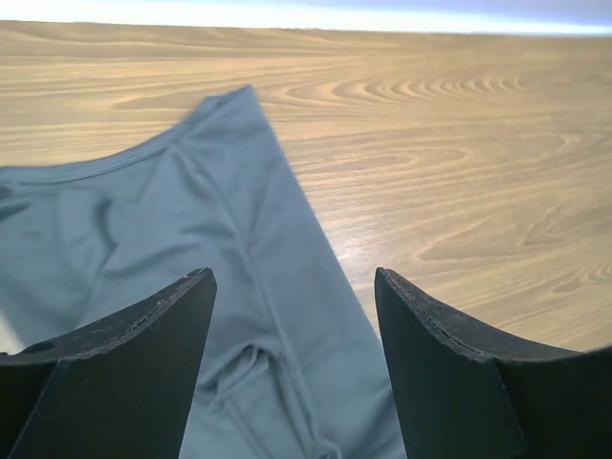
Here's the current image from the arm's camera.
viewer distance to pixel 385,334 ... 12.8 centimeters
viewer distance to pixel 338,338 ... 32.0 centimeters
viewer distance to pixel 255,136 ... 31.8 centimeters
